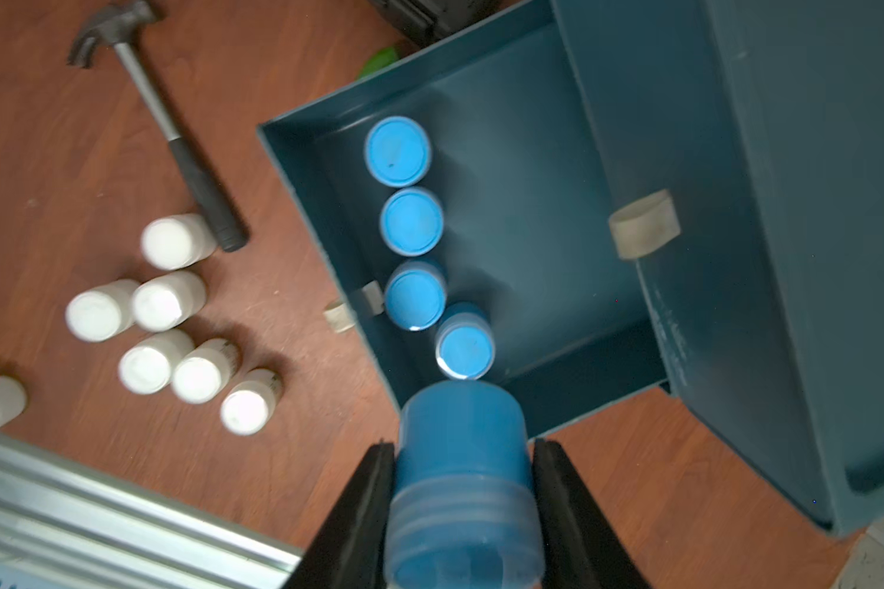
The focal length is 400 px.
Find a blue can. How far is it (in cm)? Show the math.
Location: (397, 144)
Opposite edges: (364, 151), (431, 151)
Size in the image = 431 - 364 = 67 px
Physical size ≈ 3.4 cm
Distance = focal length · physical size / size in the image = 400 · 3.4 / 67 = 20.3 cm
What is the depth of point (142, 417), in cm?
31.0
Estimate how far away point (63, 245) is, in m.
0.286
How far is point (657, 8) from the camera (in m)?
0.111
